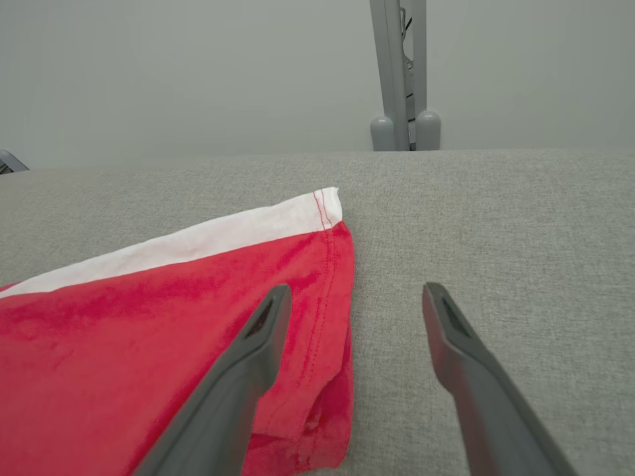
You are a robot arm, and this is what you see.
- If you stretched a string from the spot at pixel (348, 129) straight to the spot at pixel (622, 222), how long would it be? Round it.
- The Euclidean distance from the spot at pixel (348, 129) to the spot at pixel (622, 222) measures 42 centimetres.
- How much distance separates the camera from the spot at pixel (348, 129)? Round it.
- The distance between the lens and the spot at pixel (348, 129) is 55 centimetres.
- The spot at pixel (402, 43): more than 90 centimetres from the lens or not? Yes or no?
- no
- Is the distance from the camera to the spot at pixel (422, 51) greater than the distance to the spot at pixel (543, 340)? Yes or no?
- yes
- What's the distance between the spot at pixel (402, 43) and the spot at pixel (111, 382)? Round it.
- As the crow flies, the spot at pixel (402, 43) to the spot at pixel (111, 382) is 47 centimetres.
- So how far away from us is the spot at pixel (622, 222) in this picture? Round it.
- Along the camera's viewing axis, the spot at pixel (622, 222) is 20 centimetres out.
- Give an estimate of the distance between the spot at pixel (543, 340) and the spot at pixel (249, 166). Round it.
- The Euclidean distance from the spot at pixel (543, 340) to the spot at pixel (249, 166) measures 28 centimetres.
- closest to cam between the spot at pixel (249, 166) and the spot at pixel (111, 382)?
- Comparing how far the spot at pixel (249, 166) and the spot at pixel (111, 382) are from the camera, the nearer is the spot at pixel (111, 382).
